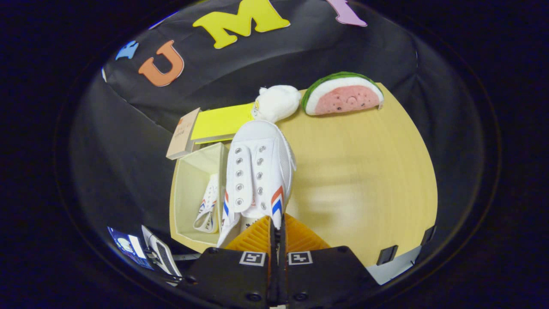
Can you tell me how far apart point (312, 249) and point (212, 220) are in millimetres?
377

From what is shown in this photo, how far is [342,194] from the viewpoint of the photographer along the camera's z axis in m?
0.327

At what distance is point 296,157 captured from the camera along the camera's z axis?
425 millimetres

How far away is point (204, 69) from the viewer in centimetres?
44.7

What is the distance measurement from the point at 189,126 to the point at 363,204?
718 millimetres

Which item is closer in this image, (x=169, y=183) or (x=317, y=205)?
(x=317, y=205)

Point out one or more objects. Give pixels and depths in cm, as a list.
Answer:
- round pale wooden table (364,171): 33.1 cm
- watermelon-slice cushion (342,94): 34.6 cm
- white plush toy (278,102): 42.7 cm
- open cream cardboard storage box (188,189): 36.5 cm

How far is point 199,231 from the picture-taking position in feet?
1.056

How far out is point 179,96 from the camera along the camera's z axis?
550 millimetres

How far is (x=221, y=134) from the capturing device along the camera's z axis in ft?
1.516

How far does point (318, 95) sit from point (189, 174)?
511mm

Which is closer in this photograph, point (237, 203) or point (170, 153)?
point (237, 203)

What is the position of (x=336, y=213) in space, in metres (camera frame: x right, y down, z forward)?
(0.150, 0.162, 0.307)

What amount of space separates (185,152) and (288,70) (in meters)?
0.610

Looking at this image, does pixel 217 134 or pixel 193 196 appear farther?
pixel 217 134

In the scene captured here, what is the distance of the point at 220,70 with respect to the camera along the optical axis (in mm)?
477

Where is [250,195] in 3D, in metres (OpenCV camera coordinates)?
(-0.028, 0.042, 0.131)

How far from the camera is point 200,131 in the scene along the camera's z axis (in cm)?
47.2
